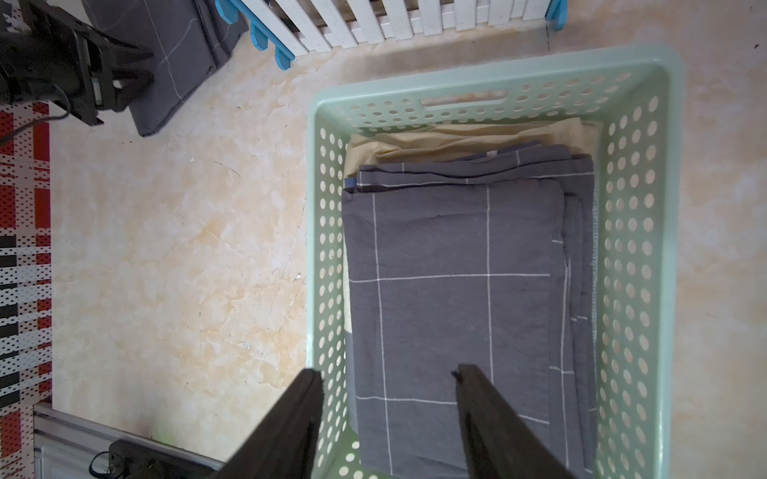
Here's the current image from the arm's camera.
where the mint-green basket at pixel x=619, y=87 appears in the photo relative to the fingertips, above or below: Above.
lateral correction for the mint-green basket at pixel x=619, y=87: Right.
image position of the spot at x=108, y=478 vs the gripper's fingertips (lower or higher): Lower.
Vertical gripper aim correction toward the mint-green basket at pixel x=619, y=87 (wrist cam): Up.
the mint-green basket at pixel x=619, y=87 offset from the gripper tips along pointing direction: 6.1in.
